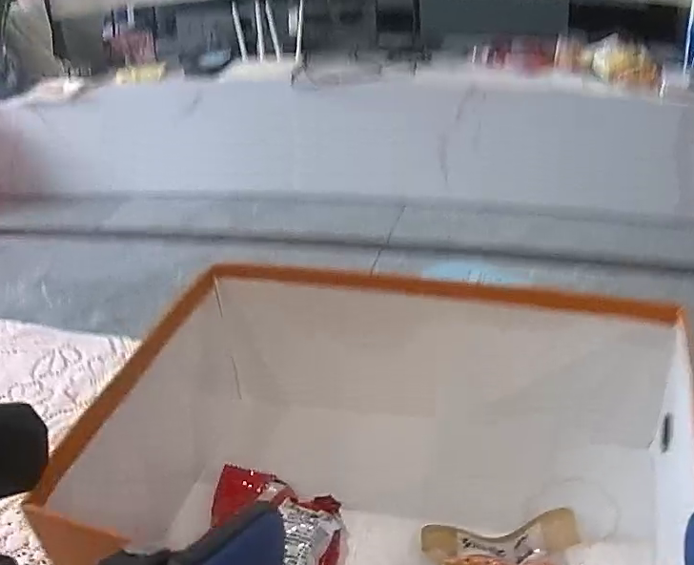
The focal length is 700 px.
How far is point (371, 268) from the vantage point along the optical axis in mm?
1483

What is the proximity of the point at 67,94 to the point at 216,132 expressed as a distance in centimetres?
49.5

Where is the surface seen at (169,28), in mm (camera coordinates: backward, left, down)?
(-1942, 535, -730)

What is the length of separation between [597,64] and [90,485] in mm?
1528

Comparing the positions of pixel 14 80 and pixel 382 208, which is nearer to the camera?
pixel 382 208

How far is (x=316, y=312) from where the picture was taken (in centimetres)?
44.5

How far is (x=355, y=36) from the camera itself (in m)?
1.771

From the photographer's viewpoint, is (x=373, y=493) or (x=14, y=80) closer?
(x=373, y=493)

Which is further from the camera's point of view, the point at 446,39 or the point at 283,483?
the point at 446,39

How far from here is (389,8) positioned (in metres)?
1.763

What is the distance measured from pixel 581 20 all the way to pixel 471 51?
293mm

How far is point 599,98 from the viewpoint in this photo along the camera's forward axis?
1.450 metres

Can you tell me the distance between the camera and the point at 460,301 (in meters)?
0.409

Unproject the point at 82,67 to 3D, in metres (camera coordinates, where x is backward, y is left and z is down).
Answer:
(-2.011, 0.824, -0.653)

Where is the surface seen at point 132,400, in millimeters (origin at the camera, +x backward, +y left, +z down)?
(-370, 117, 60)

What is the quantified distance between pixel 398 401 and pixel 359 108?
126.1 centimetres

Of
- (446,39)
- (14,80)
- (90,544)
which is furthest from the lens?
(14,80)

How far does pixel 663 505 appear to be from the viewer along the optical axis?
0.361 meters

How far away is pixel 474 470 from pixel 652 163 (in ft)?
4.176

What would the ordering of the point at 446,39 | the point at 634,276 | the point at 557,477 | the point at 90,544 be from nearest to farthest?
1. the point at 90,544
2. the point at 557,477
3. the point at 634,276
4. the point at 446,39

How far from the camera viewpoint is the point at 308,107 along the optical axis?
166.4cm

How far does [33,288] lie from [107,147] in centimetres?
48.1

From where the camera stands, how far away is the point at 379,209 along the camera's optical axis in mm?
1692
